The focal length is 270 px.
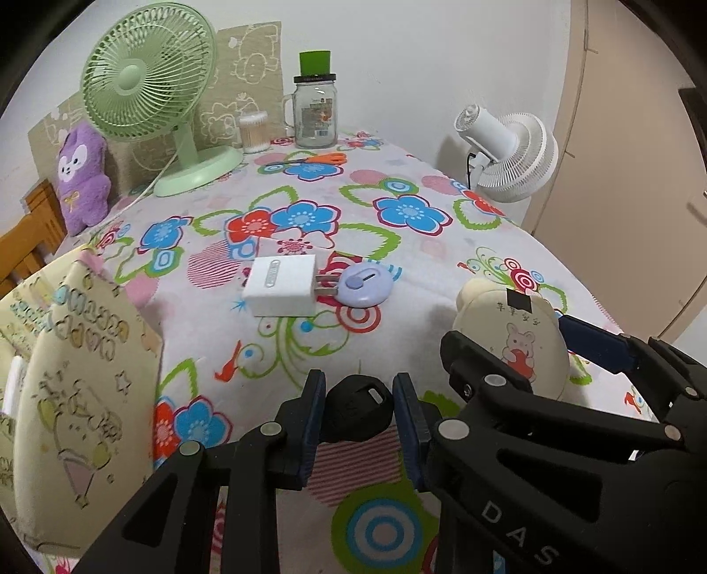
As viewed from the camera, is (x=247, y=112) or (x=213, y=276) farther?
(x=247, y=112)

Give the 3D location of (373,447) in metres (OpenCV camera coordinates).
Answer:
(0.009, 0.072, 0.128)

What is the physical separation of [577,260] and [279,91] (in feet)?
4.052

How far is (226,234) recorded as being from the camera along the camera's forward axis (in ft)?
0.801

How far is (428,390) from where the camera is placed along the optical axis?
0.149 m

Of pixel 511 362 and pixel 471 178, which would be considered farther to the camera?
pixel 471 178

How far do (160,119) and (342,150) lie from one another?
30.1cm

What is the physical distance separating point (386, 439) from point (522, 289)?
0.169m

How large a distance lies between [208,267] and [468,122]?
0.639m

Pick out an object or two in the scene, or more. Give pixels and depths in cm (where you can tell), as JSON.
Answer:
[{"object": "glass jar", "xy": [315, 113]}, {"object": "cream gift bag", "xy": [66, 375]}, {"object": "green fan", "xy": [146, 88]}, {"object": "swab box", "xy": [252, 130], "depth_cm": 39.1}, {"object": "purple plush", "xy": [81, 177]}, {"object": "white fan", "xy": [508, 155], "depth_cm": 52.9}]

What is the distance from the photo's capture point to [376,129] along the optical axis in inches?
22.22

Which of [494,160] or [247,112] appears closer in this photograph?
[247,112]

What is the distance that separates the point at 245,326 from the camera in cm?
17.5

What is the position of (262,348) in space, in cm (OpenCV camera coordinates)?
(-6.0, 2.5, 16.6)

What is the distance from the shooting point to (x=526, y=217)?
3.459 ft

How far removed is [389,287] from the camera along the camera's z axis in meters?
0.193

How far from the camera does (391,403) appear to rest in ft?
0.361

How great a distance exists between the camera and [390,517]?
0.104 metres
